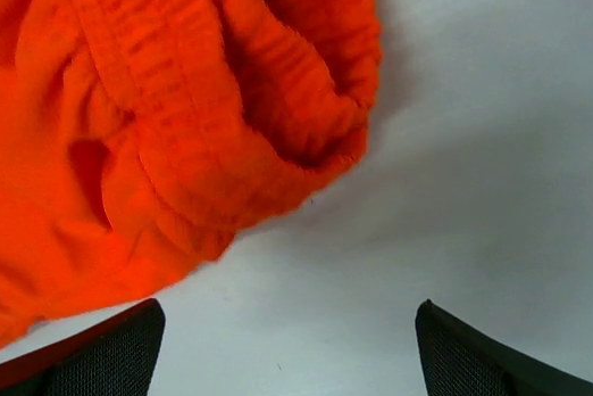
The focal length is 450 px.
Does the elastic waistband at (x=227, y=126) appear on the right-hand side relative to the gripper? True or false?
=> False
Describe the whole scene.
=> A bright orange piece of fabric with a gathered, elastic-looking band lies bunched up in the upper left, on a plain pale surface. Two dark, textured gripper fingers reach in from the bottom edge, one on the left and one on the right. The right side of the surface is mostly empty, with a soft shadow across it.
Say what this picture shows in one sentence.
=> A close-up view from a gripper shows a crumpled orange garment or cloth with a gathered band on a pale surface, with two dark gripper fingers at the bottom.
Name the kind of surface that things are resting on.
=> A plain, pale white or grey surface
